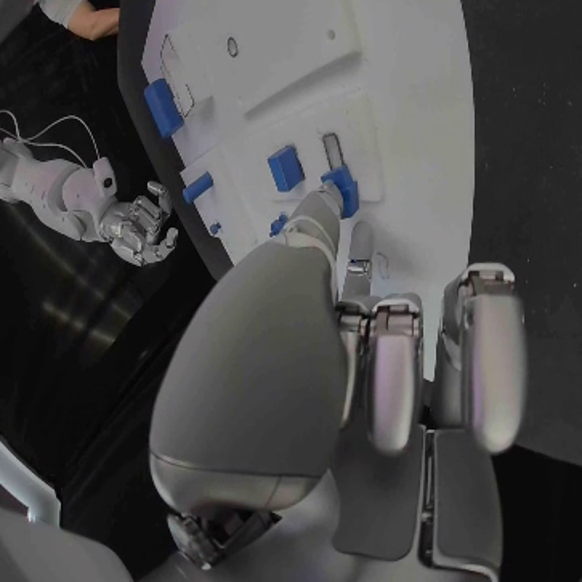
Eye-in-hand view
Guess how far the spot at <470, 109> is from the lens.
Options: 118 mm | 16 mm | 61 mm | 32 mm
61 mm
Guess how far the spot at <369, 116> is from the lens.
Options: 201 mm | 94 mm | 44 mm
94 mm
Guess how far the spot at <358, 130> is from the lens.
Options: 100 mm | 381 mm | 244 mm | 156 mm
100 mm
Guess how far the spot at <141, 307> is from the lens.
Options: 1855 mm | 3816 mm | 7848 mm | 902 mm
902 mm
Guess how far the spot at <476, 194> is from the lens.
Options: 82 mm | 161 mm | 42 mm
82 mm
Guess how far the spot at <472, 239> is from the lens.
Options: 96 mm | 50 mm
96 mm
